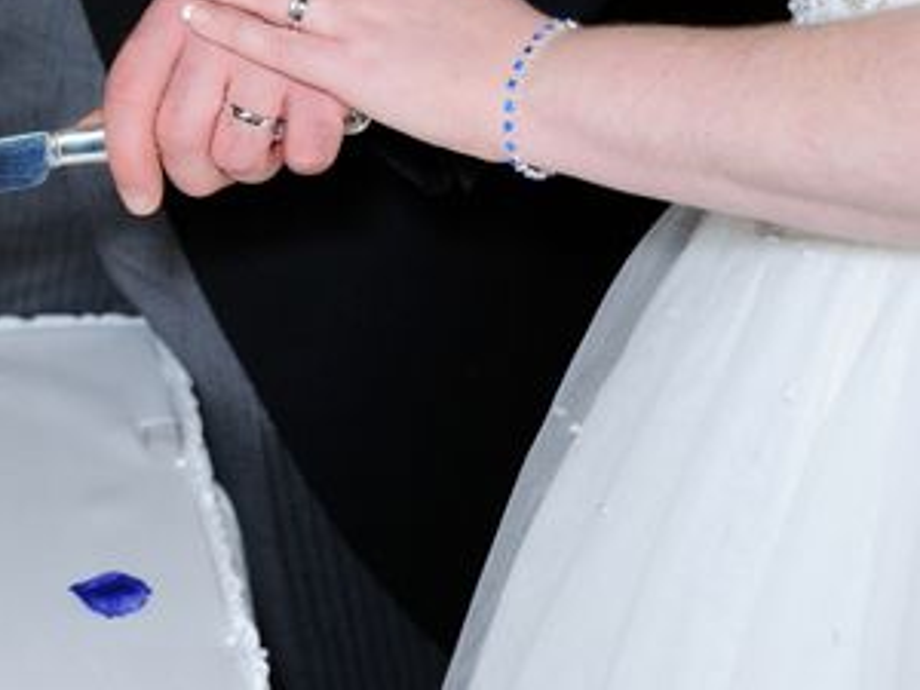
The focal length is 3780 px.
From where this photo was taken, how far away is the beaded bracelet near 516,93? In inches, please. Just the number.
63.4

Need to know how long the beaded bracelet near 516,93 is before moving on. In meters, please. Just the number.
0.066

